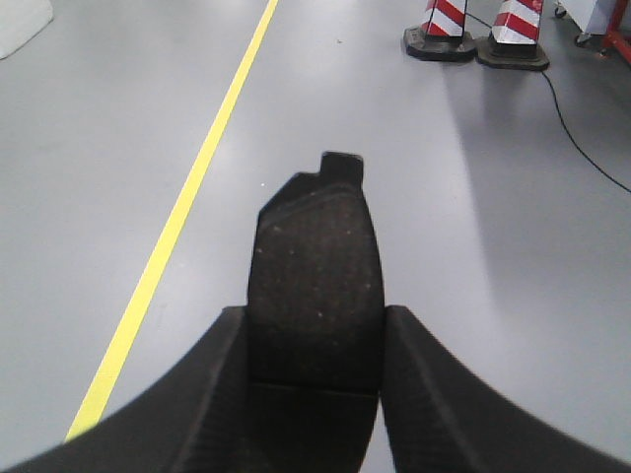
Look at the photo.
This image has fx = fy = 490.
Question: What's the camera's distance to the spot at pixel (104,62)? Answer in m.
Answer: 2.45 m.

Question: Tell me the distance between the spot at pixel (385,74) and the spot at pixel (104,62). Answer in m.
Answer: 1.41 m.

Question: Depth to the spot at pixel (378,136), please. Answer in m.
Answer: 2.02 m.

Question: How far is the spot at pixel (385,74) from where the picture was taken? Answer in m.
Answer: 2.45 m.

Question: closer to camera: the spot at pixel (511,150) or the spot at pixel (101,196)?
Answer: The spot at pixel (101,196).

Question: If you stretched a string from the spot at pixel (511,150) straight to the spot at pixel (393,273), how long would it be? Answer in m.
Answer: 0.88 m.

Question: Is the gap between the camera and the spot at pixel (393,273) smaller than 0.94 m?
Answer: No.

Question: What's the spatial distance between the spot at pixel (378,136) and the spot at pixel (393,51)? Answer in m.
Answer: 0.88 m.

